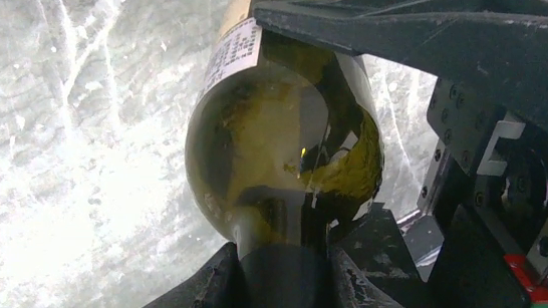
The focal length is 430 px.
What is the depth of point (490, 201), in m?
0.160
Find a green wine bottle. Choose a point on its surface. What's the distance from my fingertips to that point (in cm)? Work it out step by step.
Where the fingertips would meet: at (289, 251), depth ≈ 14.9 cm
Green wine bottle: at (282, 151), depth ≈ 13.5 cm
Forward = object depth - fingertip depth = 13.5 - 14.9 = -1.4 cm
Right of the fingertips ≈ -0.1 cm
Down from the fingertips ≈ -3.2 cm
Distance = √(forward² + right² + down²) = √((-1.4)² + (-0.1)² + (-3.2)²) = 3.5 cm
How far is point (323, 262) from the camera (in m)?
0.124
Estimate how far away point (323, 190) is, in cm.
13.9
